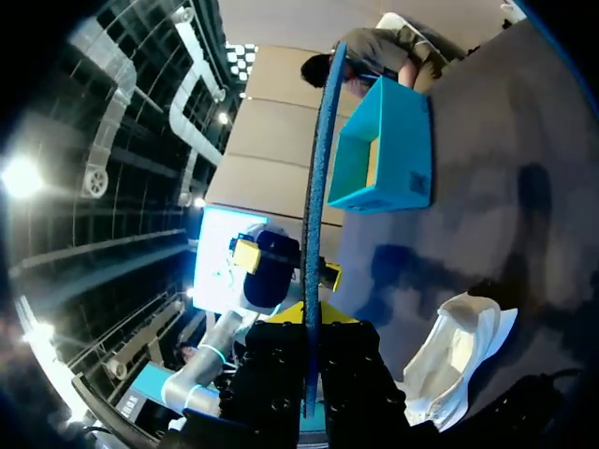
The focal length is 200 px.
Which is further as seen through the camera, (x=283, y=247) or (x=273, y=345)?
(x=283, y=247)

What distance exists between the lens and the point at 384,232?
549 millimetres

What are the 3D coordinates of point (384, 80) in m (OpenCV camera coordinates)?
(0.166, -0.347, 0.339)

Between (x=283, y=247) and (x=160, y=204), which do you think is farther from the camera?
(x=160, y=204)

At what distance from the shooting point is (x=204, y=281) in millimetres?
1678

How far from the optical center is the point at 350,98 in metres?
2.078

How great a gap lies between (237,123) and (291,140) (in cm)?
72.4

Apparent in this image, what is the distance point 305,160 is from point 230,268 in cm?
143.7

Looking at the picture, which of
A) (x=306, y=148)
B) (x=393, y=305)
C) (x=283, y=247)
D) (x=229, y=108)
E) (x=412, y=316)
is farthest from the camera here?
(x=229, y=108)

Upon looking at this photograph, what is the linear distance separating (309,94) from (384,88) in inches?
86.52

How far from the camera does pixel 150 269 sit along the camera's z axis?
3737 millimetres

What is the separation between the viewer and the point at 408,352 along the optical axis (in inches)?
12.62

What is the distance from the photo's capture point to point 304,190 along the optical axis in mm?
2084

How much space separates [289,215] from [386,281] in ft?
5.111

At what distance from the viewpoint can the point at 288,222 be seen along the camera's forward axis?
6.370 ft

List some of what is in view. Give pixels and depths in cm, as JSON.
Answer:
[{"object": "shoe", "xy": [459, 355], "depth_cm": 18.2}]

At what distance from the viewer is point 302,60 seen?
1.796m

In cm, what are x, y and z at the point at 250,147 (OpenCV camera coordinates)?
(-72.6, -96.2, 206.9)
